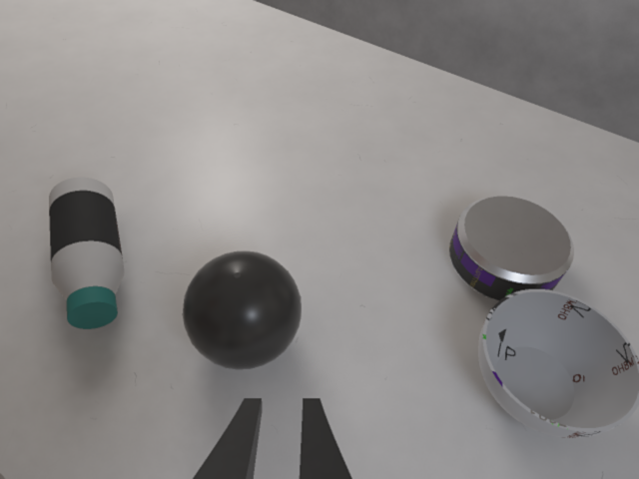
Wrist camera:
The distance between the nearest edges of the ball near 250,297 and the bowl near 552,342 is 11.1 cm.
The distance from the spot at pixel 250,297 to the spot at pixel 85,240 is 13.5 cm.
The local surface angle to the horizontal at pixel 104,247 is 44 degrees.
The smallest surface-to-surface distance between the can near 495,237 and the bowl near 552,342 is 1.4 cm.
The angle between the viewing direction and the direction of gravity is 40 degrees.
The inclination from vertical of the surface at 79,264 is 66 degrees.
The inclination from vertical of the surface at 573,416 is 44 degrees.
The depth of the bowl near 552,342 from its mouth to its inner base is 4.1 cm.
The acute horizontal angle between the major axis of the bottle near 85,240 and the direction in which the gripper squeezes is 69 degrees.
